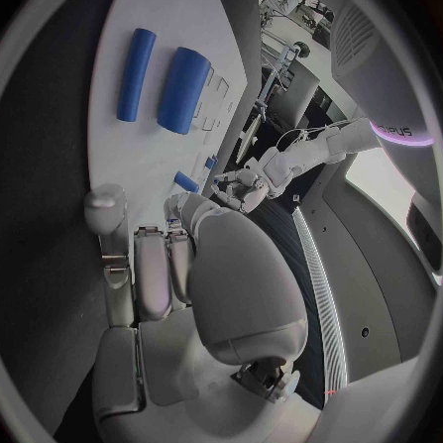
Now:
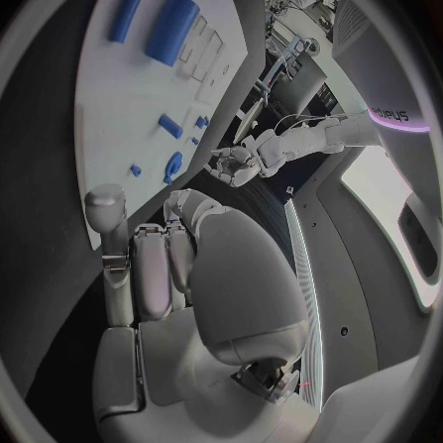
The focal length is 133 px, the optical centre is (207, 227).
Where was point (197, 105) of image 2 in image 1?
[205, 148]
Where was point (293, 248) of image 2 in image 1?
[306, 255]
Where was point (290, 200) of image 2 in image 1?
[298, 208]
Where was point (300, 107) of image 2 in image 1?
[298, 116]
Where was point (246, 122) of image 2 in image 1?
[246, 140]
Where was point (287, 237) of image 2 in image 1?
[299, 246]
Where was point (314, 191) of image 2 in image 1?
[320, 195]
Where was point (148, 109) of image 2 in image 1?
[163, 171]
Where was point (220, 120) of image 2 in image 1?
[225, 150]
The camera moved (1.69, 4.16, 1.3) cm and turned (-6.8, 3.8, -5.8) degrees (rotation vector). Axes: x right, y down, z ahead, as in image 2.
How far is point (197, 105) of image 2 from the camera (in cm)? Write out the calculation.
In image 1: (205, 148)
Lens distortion: too large to triangulate
Depth by eye ≈ 24.7 cm
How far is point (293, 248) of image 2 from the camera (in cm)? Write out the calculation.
In image 1: (306, 255)
Lens distortion: too large to triangulate
Depth by eye ≈ 209.7 cm
